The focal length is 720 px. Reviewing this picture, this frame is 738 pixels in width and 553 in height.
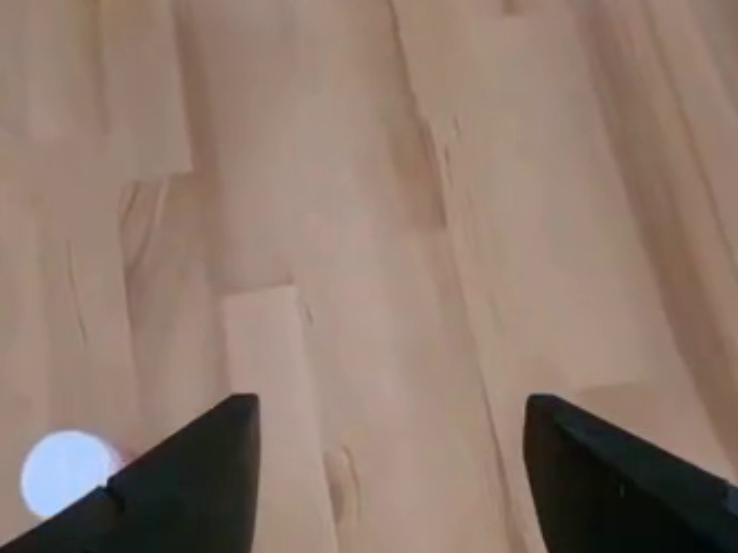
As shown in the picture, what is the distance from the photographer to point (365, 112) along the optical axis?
0.44 meters

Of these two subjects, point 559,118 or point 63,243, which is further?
point 559,118

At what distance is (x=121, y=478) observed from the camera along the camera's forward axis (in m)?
0.07

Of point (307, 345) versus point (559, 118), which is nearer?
point (307, 345)

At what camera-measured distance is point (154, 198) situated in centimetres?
41.0

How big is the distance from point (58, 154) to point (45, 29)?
0.09m

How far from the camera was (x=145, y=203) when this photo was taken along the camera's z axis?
0.41 metres

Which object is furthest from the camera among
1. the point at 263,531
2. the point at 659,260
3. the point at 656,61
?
the point at 656,61

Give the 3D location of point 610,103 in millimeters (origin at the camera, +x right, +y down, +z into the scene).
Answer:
(149, -107, 458)

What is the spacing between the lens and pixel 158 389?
0.38 m

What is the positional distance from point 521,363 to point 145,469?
33.9cm

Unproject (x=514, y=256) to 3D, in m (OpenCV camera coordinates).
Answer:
(0.083, -0.011, 0.418)

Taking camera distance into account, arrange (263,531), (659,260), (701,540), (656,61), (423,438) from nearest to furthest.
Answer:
1. (701,540)
2. (263,531)
3. (423,438)
4. (659,260)
5. (656,61)

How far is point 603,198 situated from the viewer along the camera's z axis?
43.5 centimetres

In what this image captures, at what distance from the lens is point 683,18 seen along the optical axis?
48.4cm

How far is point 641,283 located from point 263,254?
21.6 cm

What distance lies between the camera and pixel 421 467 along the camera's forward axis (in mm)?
374

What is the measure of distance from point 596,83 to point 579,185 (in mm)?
74

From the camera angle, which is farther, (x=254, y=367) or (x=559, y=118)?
(x=559, y=118)

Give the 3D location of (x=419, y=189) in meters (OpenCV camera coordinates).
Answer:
(0.029, -0.050, 0.427)

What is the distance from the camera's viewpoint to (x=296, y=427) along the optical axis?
375 mm

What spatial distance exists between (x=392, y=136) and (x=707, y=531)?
38.7 cm

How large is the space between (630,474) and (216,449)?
4.6 centimetres
